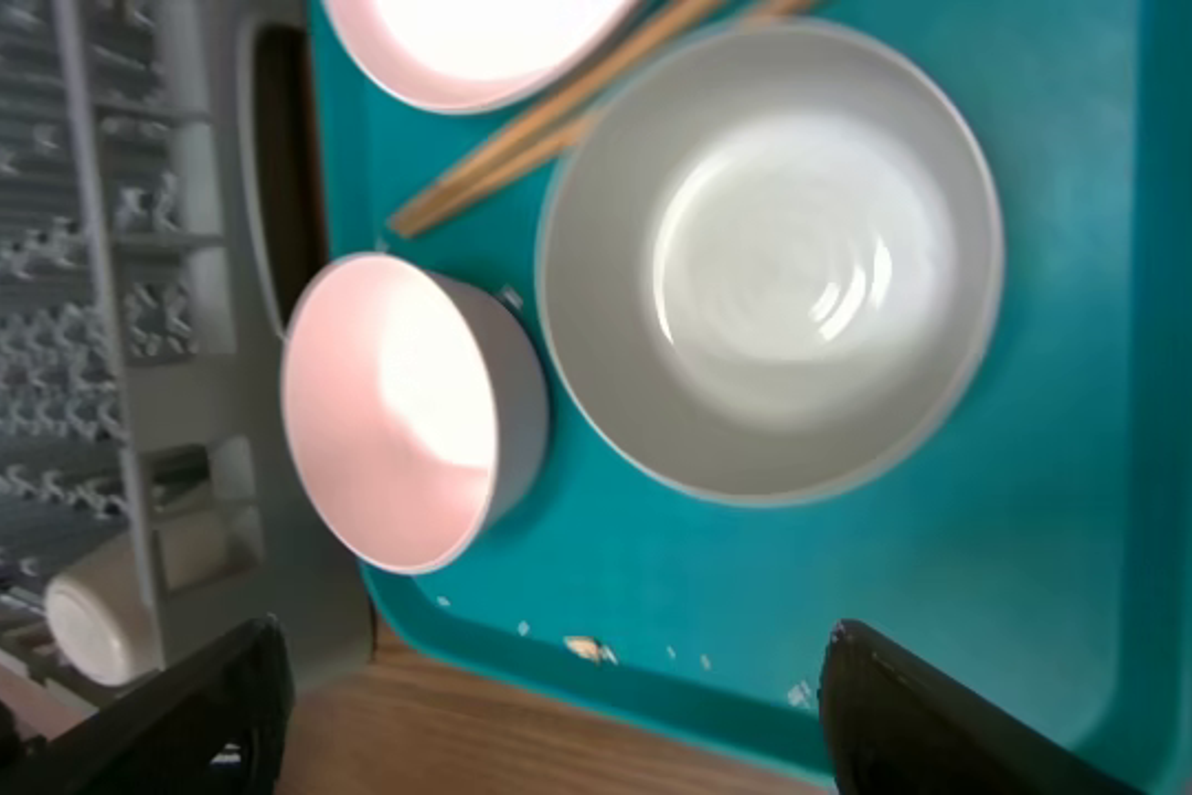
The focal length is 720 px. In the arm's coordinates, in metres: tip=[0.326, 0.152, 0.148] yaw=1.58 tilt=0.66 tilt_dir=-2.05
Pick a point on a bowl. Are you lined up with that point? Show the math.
Bowl: pixel (771, 241)
Going straight down, the gripper lands at: (791, 486)
Offset right in the image ~ -0.021 m
Offset up in the image ~ 0.064 m
Image right, in the arm's axes = (cos(yaw), sin(yaw)) = (cos(1.58), sin(1.58)) = (-0.009, 1.000)
Image up, in the arm's axes = (-sin(yaw), cos(yaw)) = (-1.000, -0.009)
Move = offset right * image right + offset up * image up = -0.021 * (-0.009, 1.000) + 0.064 * (-1.000, -0.009) = (-0.064, -0.022) m
Target = tip + move = (0.326, 0.152) + (-0.064, -0.022) = (0.262, 0.130) m
Length of the move = sqrt((-0.064)**2 + (-0.022)**2) = 0.068 m
Lined up (within 0.02 m)? 0.068 >= 0.02, so no
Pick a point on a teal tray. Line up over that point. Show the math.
Teal tray: pixel (1016, 553)
Going straight down, the gripper lands at: (791, 486)
Offset right in the image ~ 0.049 m
Offset up in the image ~ -0.021 m
Image right, in the arm's axes = (cos(yaw), sin(yaw)) = (cos(1.58), sin(1.58)) = (-0.009, 1.000)
Image up, in the arm's axes = (-sin(yaw), cos(yaw)) = (-1.000, -0.009)
Move = offset right * image right + offset up * image up = 0.049 * (-0.009, 1.000) + (-0.021) * (-1.000, -0.009) = (0.021, 0.049) m
Target = tip + move = (0.326, 0.152) + (0.021, 0.049) = (0.347, 0.201) m
Length of the move = sqrt(0.021**2 + 0.049**2) = 0.053 m
Lined up to begin with (within 0.02 m)? 0.053 >= 0.02, so no
